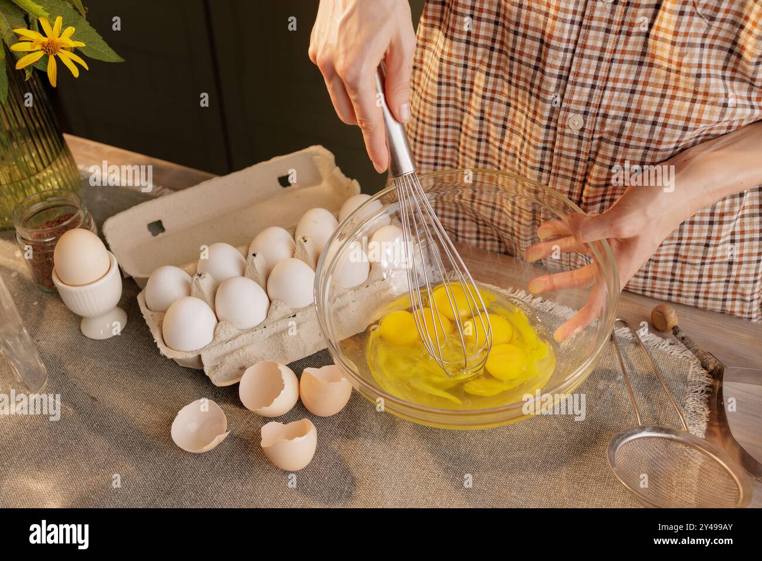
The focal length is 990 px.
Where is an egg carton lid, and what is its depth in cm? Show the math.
Pixel: (226, 210)
Endpoints: (112, 248), (340, 170)
Size in the image = √((340 - 112)² + (248 - 170)²) = 241 px
Actual size ≈ 22.6 cm
Depth = focal length × actual size / size in the image = 990 × 22.6 / 241 = 92.8 cm
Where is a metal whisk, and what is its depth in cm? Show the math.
Pixel: (433, 261)
Endpoints: (378, 69), (467, 369)
Size in the image = √((467 - 378)² + (369 - 69)²) = 313 px
Actual size ≈ 24.1 cm
Depth = focal length × actual size / size in the image = 990 × 24.1 / 313 = 76.2 cm
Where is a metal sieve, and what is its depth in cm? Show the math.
Pixel: (673, 458)
Endpoints: (611, 333), (718, 507)
Size in the image = √((718 - 611)² + (507 - 333)²) = 204 px
Actual size ≈ 14.6 cm
Depth = focal length × actual size / size in the image = 990 × 14.6 / 204 = 70.9 cm
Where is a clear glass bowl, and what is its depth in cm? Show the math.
Pixel: (489, 261)
Endpoints: (315, 295), (615, 269)
Size in the image = √((615 - 315)² + (295 - 269)²) = 301 px
Actual size ≈ 23.8 cm
Depth = focal length × actual size / size in the image = 990 × 23.8 / 301 = 78.3 cm
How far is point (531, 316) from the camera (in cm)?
78.9
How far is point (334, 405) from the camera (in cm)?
76.7
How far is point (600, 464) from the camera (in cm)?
73.9
